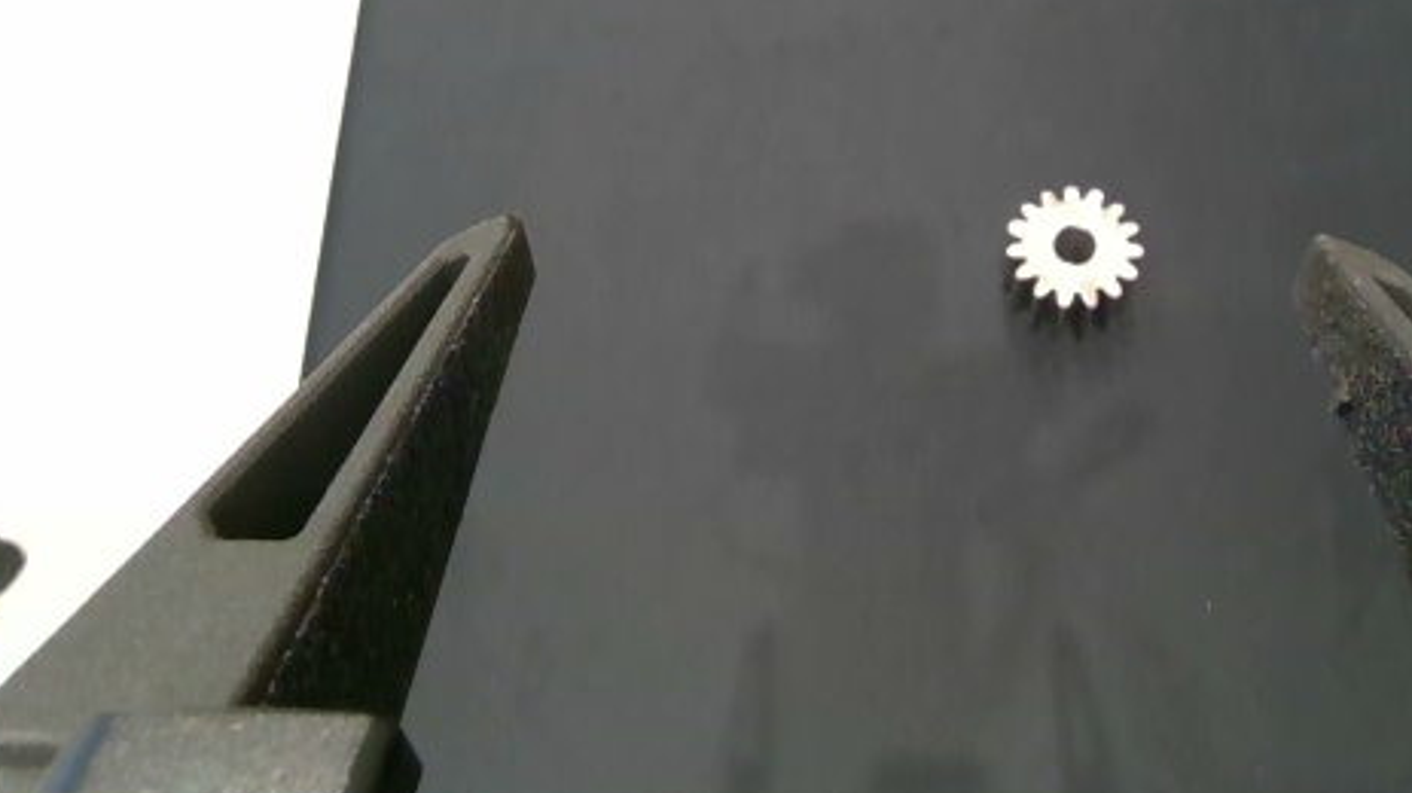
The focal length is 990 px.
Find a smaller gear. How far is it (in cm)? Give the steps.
Pixel: (1071, 248)
Opposite edges: (1007, 248), (1142, 248)
Size in pixels = 1142 - 1007 = 135 px
Real size: about 5.0 cm
Distance = focal length * real size / size in pixels = 990 * 5.0 / 135 = 36.7 cm
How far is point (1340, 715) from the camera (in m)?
0.335
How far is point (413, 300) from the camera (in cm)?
10.3
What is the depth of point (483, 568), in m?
0.377
